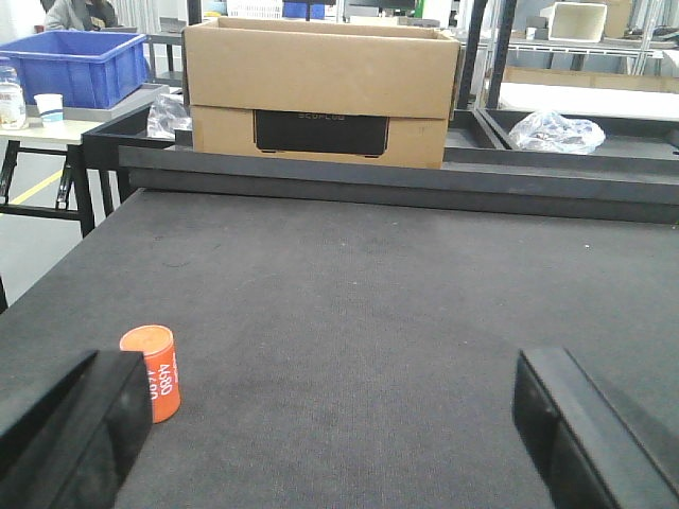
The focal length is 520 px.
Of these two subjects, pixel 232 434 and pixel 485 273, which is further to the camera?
pixel 485 273

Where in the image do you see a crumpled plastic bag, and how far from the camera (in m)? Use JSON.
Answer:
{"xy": [555, 133], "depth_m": 1.185}

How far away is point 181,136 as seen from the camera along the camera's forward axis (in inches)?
42.14

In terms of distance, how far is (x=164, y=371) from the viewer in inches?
18.21

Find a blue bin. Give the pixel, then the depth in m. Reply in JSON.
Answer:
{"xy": [76, 67], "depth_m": 1.537}

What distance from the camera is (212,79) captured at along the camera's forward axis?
0.92 meters

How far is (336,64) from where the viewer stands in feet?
2.95

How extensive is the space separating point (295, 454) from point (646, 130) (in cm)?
139.3

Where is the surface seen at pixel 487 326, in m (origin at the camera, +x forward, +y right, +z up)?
(0.626, 0.189, -0.112)

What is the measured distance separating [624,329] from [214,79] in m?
0.73

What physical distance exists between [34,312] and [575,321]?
0.64 metres

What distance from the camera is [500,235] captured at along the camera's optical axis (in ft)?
2.77

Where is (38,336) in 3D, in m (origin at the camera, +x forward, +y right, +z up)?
(0.571, -0.313, -0.114)

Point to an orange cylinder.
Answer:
(154,372)

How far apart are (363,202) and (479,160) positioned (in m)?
0.26

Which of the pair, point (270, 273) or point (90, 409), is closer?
point (90, 409)

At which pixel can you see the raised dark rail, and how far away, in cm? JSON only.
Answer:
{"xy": [402, 186], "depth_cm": 92.8}

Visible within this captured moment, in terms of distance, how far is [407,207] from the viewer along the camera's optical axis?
36.67 inches

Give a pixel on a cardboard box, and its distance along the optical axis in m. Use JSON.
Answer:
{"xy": [318, 93], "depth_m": 0.914}

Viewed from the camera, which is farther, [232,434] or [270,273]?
[270,273]

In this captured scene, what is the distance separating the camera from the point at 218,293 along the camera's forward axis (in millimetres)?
667

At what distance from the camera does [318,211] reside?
0.91 meters
